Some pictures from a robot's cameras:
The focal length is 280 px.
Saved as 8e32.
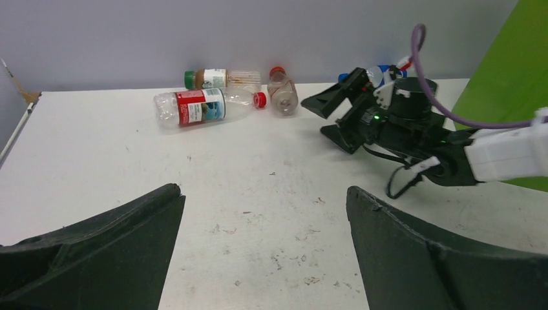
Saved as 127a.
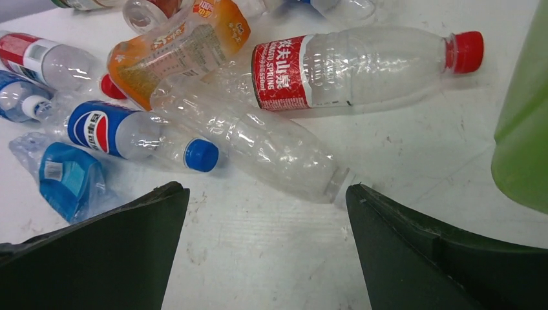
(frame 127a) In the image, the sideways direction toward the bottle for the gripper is right.
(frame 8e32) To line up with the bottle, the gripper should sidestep left.
